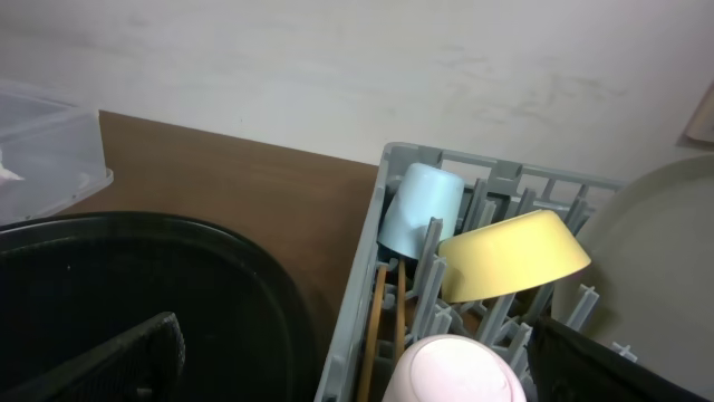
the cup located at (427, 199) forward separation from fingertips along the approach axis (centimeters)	23
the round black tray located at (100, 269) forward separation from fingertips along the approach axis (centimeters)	20
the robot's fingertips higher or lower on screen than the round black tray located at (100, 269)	lower
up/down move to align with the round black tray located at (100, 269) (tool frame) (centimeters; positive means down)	12
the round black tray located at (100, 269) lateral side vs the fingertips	left
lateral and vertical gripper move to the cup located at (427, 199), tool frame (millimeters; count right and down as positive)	66, 66
